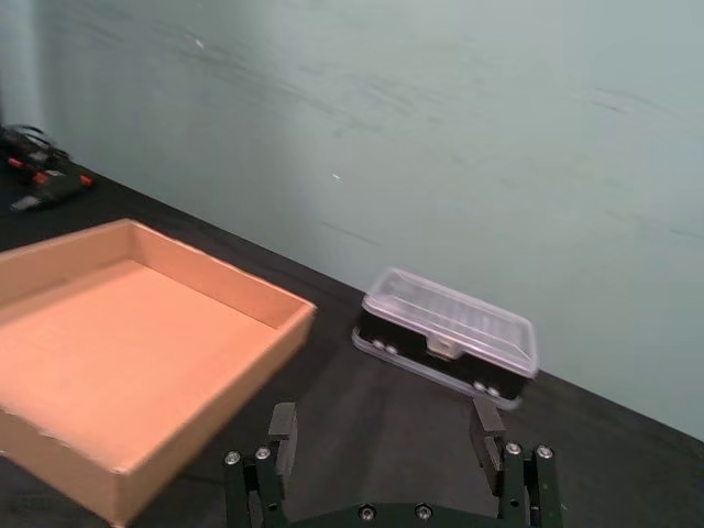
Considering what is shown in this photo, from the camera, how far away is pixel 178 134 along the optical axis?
0.841 metres

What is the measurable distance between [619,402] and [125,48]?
1.077 m

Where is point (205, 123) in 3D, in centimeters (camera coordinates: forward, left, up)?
(81.0, 27.4, 26.5)

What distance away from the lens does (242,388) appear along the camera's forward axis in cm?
28.0

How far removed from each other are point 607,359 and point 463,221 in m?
0.307

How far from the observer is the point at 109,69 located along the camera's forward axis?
33.81 inches

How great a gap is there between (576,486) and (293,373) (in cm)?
23.1

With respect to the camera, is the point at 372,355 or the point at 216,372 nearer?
the point at 216,372

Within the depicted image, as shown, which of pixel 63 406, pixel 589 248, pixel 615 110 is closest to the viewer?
pixel 63 406

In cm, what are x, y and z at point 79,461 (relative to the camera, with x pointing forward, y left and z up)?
(19.5, 12.4, -9.0)

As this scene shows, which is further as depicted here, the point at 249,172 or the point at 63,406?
the point at 249,172

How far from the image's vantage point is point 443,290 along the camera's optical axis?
1.408 feet

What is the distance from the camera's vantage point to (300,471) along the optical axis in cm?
26.5

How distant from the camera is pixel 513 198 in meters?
0.645

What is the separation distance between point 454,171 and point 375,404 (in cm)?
43.8

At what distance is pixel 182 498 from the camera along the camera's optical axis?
0.230m

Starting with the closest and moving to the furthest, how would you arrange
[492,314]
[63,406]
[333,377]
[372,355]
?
[63,406] → [333,377] → [372,355] → [492,314]

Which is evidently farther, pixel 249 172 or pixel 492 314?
pixel 249 172

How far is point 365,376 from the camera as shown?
1.188 ft

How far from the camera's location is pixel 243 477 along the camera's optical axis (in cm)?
12.8

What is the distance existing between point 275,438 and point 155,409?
169 mm

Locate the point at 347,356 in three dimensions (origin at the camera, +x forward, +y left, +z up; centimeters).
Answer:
(37.8, 0.4, -8.0)

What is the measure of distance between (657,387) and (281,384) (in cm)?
61.6
